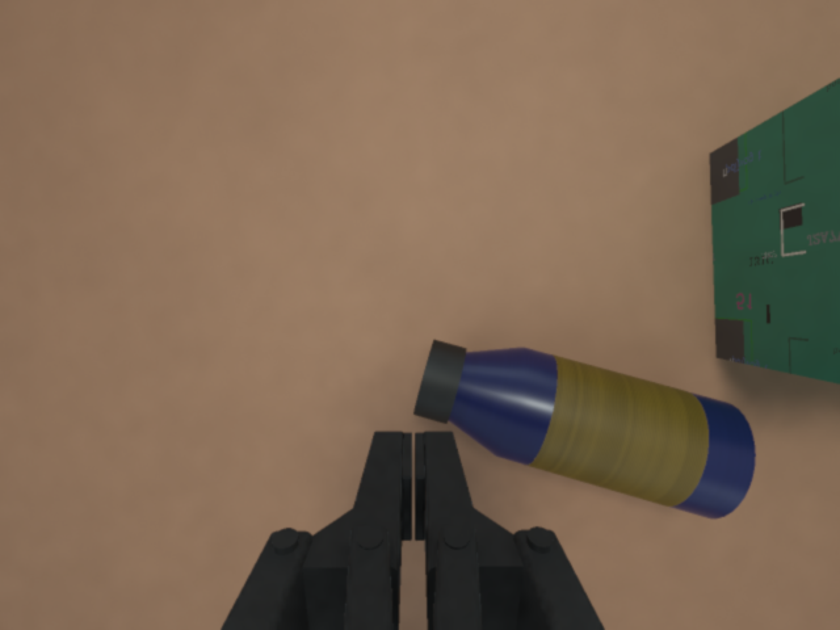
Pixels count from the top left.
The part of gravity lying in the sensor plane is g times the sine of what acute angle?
5°.
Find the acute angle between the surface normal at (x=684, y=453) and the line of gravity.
8°.
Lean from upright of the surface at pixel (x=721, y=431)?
53°.
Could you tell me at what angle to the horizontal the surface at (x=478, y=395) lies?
21°.
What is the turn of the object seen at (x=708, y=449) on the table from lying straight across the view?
15°.
